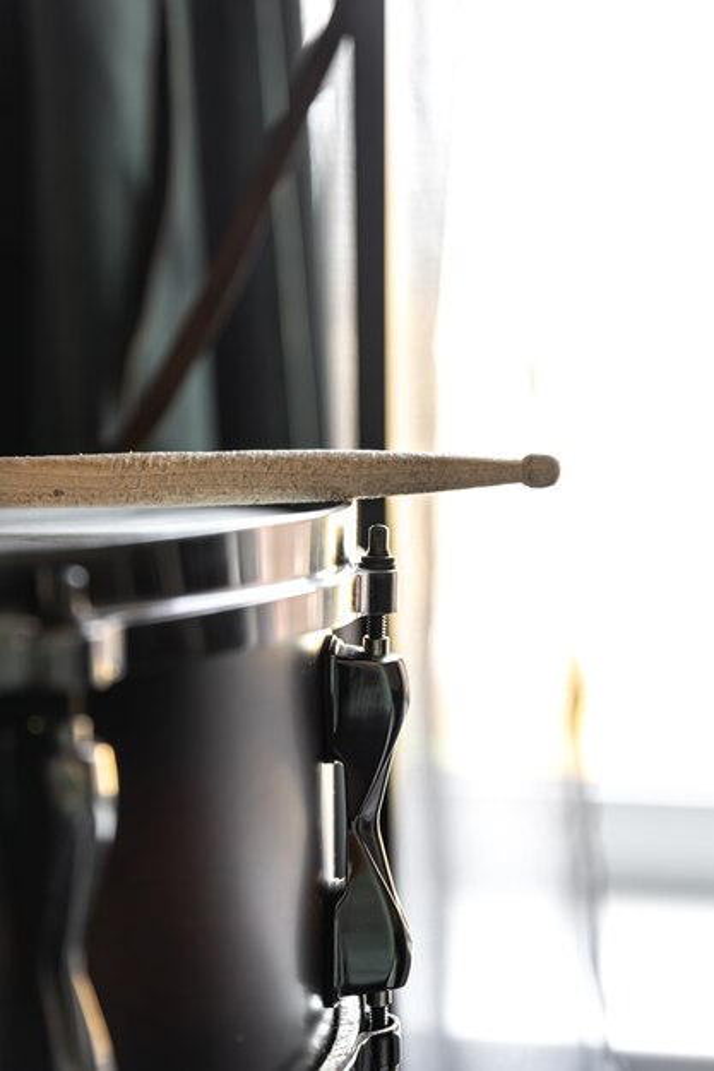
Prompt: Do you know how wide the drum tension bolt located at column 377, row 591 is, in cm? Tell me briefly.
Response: Best guess: 1.1 centimeters.

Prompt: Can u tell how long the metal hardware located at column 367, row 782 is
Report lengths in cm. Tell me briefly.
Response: About 14.7 centimeters, I think.

